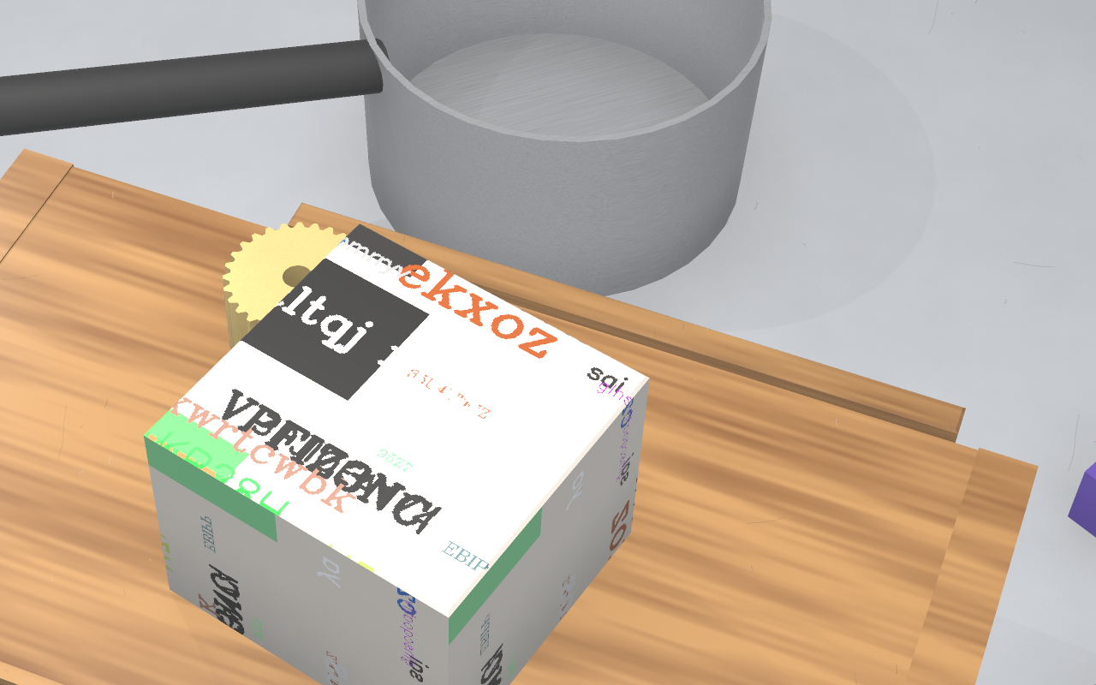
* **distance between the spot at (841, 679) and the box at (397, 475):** 4.8in
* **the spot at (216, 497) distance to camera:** 18.7in
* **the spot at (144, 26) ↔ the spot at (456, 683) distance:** 23.5in
